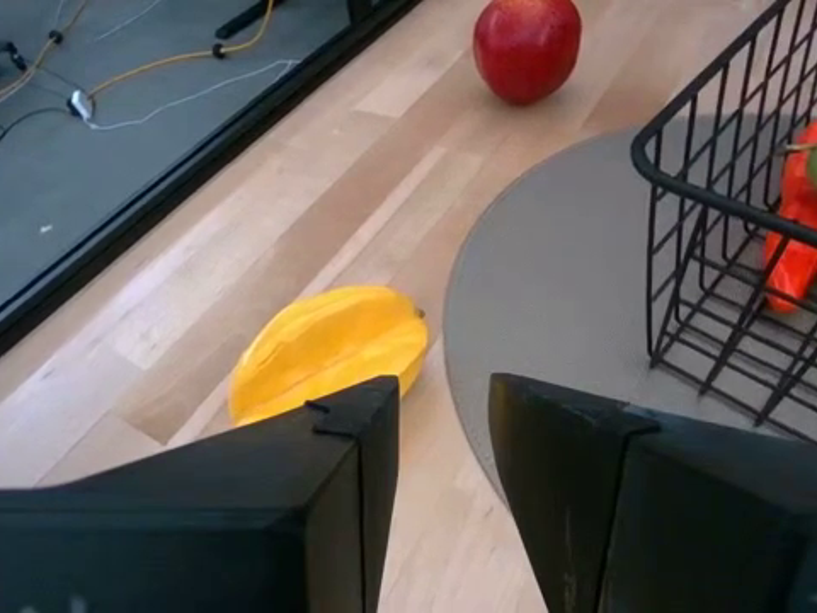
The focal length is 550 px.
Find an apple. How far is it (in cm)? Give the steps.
Position in the image: (526, 41)
Opposite edges: (474, 52), (577, 52)
Span in pixels = 577 - 474 = 103 px
Physical span ≈ 7.6 cm
Distance = focal length * physical span / span in pixels = 550 * 7.6 / 103 = 40.6 cm
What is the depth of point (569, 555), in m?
0.075
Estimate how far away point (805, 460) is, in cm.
5.2
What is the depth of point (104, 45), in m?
2.854
